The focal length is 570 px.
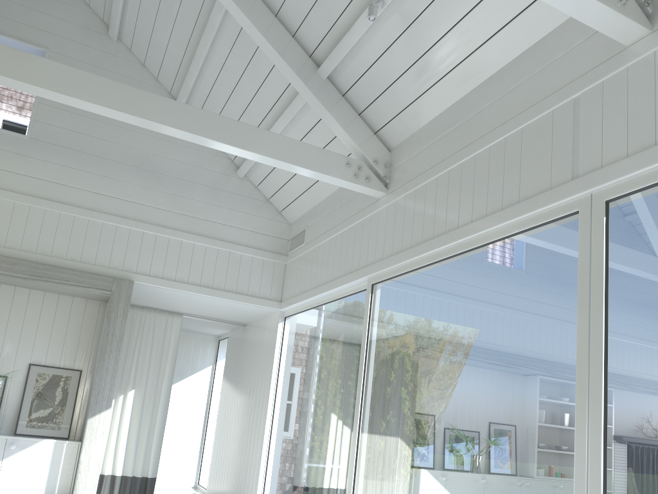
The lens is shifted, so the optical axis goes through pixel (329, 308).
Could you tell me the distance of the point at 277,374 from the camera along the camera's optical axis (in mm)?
6443

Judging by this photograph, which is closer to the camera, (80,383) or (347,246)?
(347,246)

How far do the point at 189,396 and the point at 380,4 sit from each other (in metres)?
6.84

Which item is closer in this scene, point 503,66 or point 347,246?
point 503,66

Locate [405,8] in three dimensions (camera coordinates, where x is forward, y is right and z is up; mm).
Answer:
(3681, 495, 1951)

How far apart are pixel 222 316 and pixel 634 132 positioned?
5.65 metres

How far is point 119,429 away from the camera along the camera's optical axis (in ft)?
22.7

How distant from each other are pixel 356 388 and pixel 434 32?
269 cm

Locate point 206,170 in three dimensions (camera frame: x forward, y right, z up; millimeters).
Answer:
(6420, -1387, 1575)

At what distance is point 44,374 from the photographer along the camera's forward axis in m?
5.74

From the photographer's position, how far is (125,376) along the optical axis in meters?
7.03

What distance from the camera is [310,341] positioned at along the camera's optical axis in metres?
5.76

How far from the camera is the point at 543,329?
9.48ft

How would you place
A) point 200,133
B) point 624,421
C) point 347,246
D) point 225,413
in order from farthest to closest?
point 225,413
point 347,246
point 200,133
point 624,421

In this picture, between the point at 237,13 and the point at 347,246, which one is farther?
the point at 347,246

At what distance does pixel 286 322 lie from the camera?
6527 mm

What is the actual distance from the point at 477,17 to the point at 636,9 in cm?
108

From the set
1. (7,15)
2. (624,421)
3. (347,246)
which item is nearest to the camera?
(624,421)

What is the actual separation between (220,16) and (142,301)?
11.4ft

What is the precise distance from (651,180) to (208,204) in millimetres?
4828

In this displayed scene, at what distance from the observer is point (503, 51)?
3464 millimetres

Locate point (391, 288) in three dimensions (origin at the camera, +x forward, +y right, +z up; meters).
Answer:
(4.37, 0.48, 0.16)

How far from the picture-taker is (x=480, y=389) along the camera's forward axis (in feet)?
10.6
